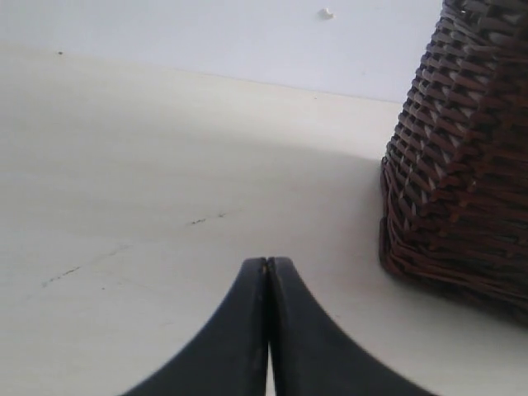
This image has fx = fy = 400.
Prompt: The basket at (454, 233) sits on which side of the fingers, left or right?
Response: Right.

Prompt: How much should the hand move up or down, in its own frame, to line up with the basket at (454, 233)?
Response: Down 3.6 inches.

